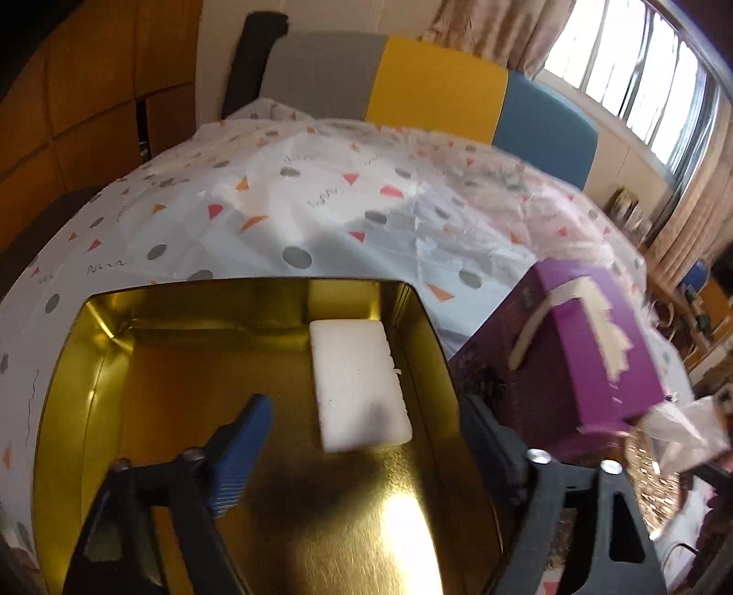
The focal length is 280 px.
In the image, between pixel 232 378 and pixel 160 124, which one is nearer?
pixel 232 378

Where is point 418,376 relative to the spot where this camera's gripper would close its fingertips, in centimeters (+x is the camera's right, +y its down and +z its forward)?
(3.9, 0.6, 6.4)

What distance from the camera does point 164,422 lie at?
0.156 metres

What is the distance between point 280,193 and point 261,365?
226 millimetres

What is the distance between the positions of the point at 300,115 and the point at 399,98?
296 mm

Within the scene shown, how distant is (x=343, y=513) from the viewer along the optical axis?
0.470ft

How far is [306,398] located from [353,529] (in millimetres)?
97

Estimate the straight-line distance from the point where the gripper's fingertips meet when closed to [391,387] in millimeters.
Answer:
57

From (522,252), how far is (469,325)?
0.270 metres

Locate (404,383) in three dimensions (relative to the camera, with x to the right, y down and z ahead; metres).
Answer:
(0.029, 0.047, 0.199)

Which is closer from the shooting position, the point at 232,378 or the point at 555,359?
the point at 555,359

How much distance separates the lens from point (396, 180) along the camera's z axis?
1.366 ft

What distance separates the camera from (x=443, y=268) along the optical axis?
0.314 metres

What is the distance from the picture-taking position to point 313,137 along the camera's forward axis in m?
0.418

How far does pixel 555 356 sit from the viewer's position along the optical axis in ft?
0.354

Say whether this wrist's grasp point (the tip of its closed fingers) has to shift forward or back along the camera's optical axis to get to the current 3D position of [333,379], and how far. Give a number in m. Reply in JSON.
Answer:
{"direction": "forward", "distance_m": 0.048}

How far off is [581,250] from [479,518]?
48.6 centimetres

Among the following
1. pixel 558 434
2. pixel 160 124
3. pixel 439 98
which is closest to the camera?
pixel 558 434

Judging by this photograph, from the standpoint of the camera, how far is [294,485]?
15.0 cm

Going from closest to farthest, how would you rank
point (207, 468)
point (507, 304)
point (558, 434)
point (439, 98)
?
point (207, 468)
point (558, 434)
point (507, 304)
point (439, 98)

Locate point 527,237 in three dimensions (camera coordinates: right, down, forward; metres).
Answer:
(0.309, -0.155, 0.453)

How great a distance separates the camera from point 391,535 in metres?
0.138

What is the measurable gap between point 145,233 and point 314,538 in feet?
1.217

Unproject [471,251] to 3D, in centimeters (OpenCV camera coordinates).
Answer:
(14.2, -9.0, 34.8)

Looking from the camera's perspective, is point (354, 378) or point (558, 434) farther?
point (354, 378)

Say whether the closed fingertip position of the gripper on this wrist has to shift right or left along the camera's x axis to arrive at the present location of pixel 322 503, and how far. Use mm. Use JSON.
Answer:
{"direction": "left", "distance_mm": 25}

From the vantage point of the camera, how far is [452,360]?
0.745ft
